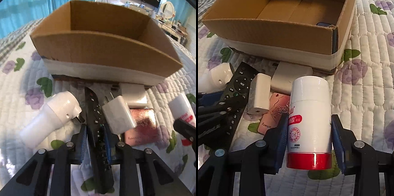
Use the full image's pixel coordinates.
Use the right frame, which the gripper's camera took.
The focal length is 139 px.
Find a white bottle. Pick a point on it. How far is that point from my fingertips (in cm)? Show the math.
Where the fingertips would meet: at (311, 119), depth ≈ 12.9 cm
White bottle: at (310, 121), depth ≈ 9.6 cm
Ahead = object depth - fingertip depth = 9.6 - 12.9 = -3.3 cm
Right of the fingertips ≈ -0.1 cm
Down from the fingertips ≈ -0.8 cm
Straight-line distance = √(ahead² + right² + down²) = √((-3.3)² + (-0.1)² + (-0.8)²) = 3.4 cm
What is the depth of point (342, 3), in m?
0.263
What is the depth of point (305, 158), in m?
0.082
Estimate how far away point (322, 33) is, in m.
0.121
